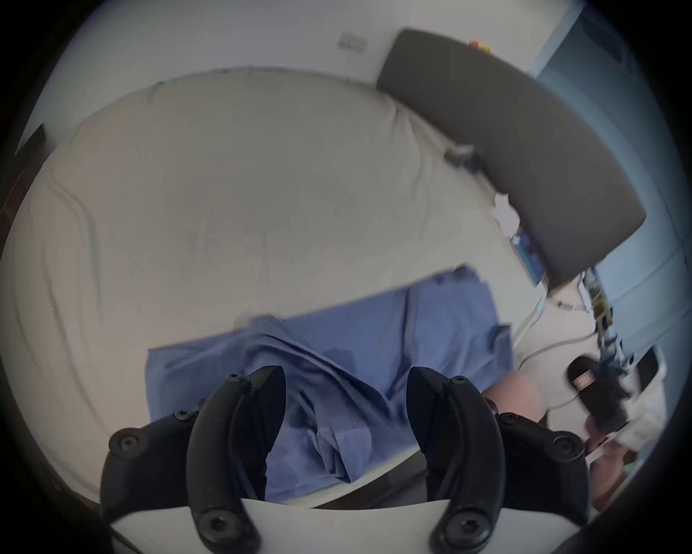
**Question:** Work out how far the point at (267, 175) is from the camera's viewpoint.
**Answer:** Around 28.2 cm.

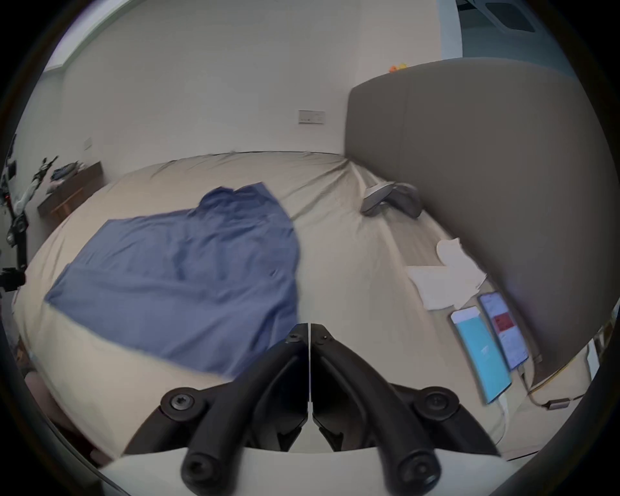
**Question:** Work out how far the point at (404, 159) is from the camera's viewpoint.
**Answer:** Around 52.8 cm.

